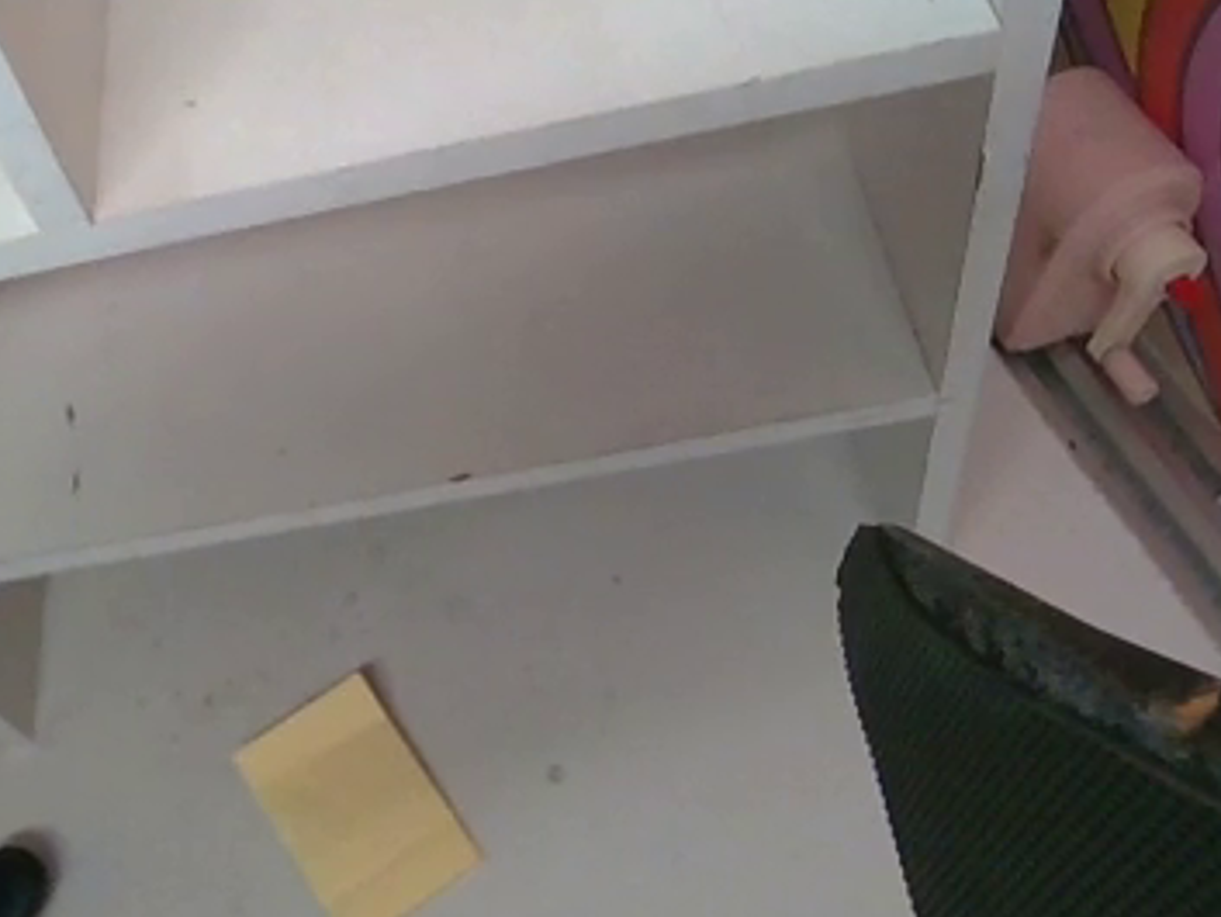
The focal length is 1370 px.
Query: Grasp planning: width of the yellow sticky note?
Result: About 2.0 inches.
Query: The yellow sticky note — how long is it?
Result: About 2.9 inches.
